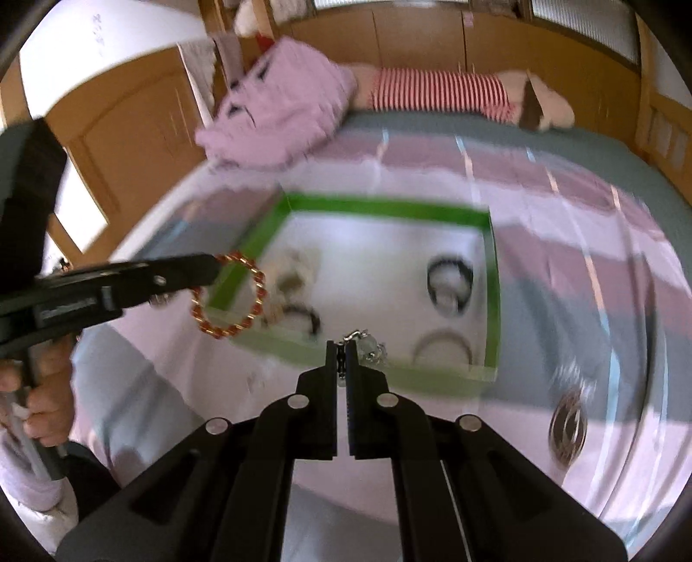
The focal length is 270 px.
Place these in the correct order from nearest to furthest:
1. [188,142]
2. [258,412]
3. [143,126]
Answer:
[258,412] < [143,126] < [188,142]

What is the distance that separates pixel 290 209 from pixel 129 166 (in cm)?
49.0

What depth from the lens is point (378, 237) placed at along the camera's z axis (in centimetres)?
36.2

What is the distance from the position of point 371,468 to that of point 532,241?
350 mm

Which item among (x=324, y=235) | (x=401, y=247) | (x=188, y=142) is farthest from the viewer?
(x=188, y=142)

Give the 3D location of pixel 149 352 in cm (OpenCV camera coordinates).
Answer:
(-27.7, 10.1, 30.1)

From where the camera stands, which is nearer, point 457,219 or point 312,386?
point 312,386

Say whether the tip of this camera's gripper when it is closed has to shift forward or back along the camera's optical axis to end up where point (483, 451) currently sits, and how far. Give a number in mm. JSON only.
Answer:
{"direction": "back", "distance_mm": 77}

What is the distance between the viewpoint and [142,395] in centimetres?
25.5

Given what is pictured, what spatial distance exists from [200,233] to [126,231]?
0.253 meters

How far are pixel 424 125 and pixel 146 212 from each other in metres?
0.820

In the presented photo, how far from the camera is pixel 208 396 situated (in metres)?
0.252

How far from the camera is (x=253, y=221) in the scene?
0.434 meters

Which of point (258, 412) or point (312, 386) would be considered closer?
point (312, 386)

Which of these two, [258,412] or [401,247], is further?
[401,247]

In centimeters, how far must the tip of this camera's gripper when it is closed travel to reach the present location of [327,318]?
17.0

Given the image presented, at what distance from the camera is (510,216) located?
14.09 inches

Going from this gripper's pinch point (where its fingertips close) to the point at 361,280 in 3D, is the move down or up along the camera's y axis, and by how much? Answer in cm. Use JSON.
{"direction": "up", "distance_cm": 3.8}

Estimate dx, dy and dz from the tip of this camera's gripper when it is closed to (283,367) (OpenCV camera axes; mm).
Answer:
(-62, 54, 137)

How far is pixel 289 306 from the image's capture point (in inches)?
12.20

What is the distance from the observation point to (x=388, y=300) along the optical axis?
0.984 ft

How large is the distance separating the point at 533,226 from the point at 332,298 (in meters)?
0.334

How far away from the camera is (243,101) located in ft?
1.924

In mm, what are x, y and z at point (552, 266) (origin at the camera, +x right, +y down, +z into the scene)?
(280, -21, 273)

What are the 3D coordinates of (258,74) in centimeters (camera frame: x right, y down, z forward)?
(-26.3, -65.3, 61.9)

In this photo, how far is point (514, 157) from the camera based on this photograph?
47.7 centimetres

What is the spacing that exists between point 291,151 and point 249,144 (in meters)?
0.109
